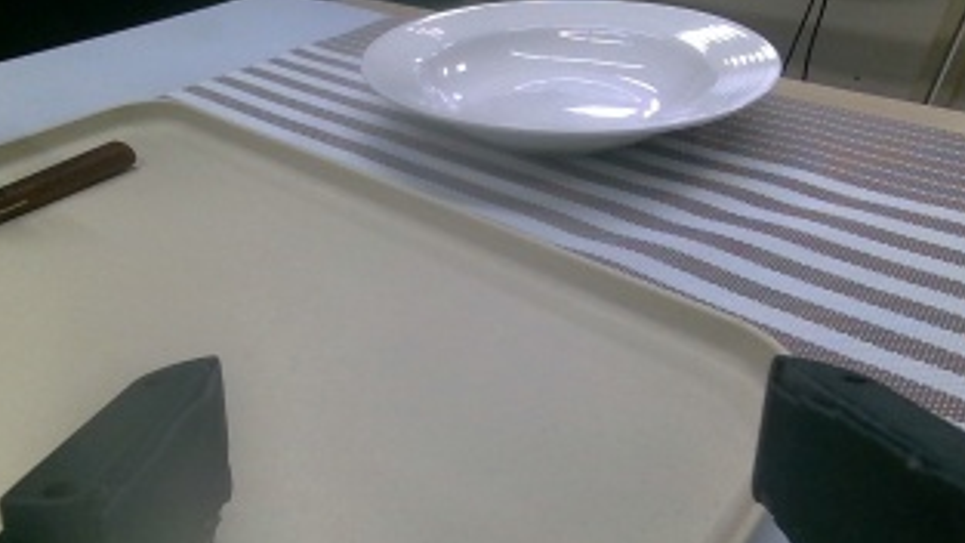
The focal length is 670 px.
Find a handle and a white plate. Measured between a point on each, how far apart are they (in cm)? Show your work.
Handle: at (97, 165), depth ≈ 32.1 cm
White plate: at (556, 75), depth ≈ 39.6 cm
Difference across the image ≈ 24.7 cm
Depth difference = 39.6 − 32.1 = 7.5 cm
Distance = √(difference across the image² + depth difference²) = √(24.7² + 7.5²) = 25.8 cm
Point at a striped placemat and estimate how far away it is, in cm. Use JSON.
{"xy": [870, 232], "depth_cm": 26.5}
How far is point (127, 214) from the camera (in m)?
0.30
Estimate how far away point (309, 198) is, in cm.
30.1
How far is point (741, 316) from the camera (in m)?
0.23
